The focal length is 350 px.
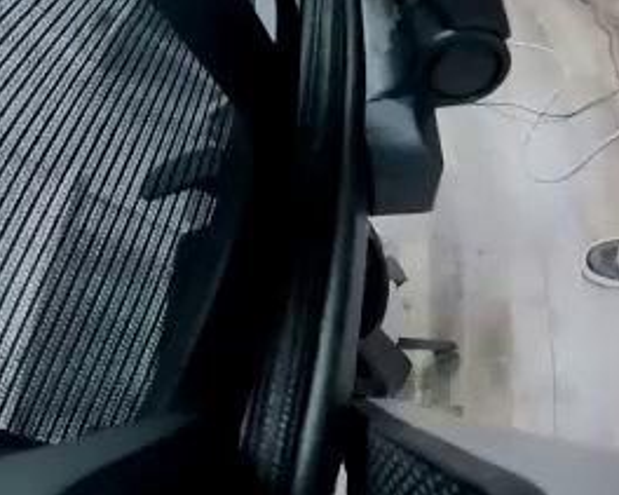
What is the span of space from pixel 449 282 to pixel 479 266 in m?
0.093

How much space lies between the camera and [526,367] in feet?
2.476

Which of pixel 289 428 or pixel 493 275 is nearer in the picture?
pixel 289 428

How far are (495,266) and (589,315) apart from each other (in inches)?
10.22

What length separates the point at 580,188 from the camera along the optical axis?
0.791 m

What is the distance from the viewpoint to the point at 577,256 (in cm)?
75.7

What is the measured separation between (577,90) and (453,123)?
38.9 centimetres

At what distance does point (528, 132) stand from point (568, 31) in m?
0.414

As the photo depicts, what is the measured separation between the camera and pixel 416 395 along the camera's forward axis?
34.86 inches

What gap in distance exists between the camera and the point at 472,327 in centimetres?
86.2

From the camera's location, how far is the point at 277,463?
8.2 centimetres

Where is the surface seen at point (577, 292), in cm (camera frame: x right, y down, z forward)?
(64.1, 11.0, 73.6)

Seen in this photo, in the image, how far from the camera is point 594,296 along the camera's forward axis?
2.330 feet

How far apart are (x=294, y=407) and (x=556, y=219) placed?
38.23 inches

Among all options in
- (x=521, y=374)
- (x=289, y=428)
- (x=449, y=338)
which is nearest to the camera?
(x=289, y=428)

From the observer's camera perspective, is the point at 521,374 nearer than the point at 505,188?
Yes

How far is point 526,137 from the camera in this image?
0.907 meters

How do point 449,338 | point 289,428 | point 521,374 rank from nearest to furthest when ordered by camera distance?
point 289,428
point 521,374
point 449,338

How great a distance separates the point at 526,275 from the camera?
0.820 meters

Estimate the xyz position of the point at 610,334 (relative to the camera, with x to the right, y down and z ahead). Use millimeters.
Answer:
(684, 201, 664)

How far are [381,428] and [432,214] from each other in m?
1.009

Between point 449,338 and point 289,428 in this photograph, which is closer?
point 289,428

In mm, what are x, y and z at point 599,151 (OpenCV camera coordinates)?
(770, -248, 779)
